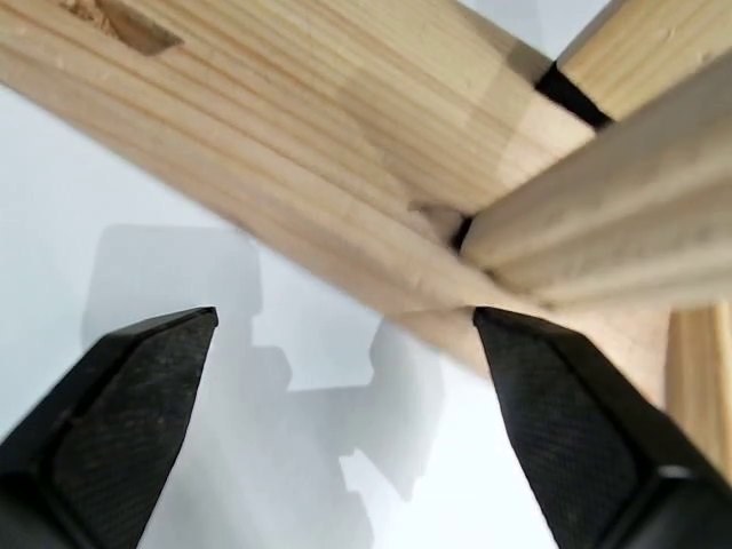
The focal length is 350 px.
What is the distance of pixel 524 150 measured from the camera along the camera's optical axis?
14.2 cm

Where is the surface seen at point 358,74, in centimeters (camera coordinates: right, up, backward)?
(0.0, 8.1, -12.8)

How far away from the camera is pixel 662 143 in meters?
0.062

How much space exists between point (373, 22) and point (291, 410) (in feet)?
0.514

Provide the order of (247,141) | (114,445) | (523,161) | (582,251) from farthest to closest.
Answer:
(523,161) > (247,141) > (582,251) > (114,445)

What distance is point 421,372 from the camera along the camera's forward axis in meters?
0.120

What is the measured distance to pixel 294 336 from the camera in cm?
11.5

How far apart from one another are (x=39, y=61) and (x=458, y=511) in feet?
0.634

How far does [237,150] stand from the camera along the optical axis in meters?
0.103

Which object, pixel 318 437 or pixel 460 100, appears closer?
pixel 318 437

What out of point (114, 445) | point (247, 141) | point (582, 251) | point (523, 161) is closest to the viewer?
point (114, 445)

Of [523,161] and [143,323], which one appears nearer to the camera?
[143,323]

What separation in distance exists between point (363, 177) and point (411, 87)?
2.04 inches

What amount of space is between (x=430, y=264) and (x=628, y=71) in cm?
12.5

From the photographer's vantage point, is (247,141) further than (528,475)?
Yes

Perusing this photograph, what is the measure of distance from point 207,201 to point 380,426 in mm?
95

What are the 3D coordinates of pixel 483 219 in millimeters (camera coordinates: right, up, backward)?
(38, 23, -107)

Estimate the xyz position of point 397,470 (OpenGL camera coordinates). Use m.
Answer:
(0.012, -0.056, -0.111)

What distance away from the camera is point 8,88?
0.118 m

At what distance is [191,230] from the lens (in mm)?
119

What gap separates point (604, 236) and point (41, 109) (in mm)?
177

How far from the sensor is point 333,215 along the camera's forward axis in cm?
10.3

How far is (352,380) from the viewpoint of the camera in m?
0.115
